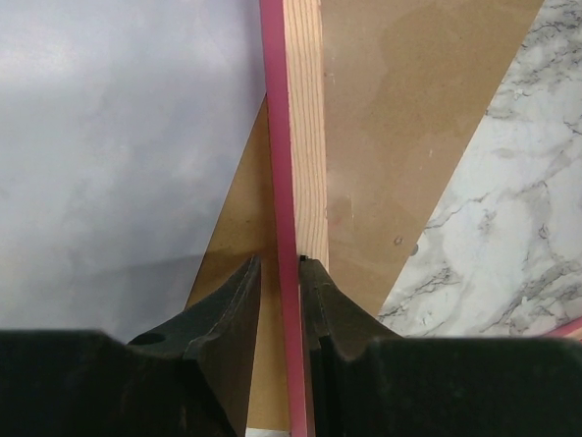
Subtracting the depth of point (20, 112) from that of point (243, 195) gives 3.6 centimeters.
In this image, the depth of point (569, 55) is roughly 22.1 centimeters.
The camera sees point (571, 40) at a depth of 21.8 centimeters.
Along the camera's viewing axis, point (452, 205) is 21.4 centimeters out.
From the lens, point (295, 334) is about 17.2 centimeters away.
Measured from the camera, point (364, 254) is 19.2 centimeters away.
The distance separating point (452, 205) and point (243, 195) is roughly 12.5 centimeters.
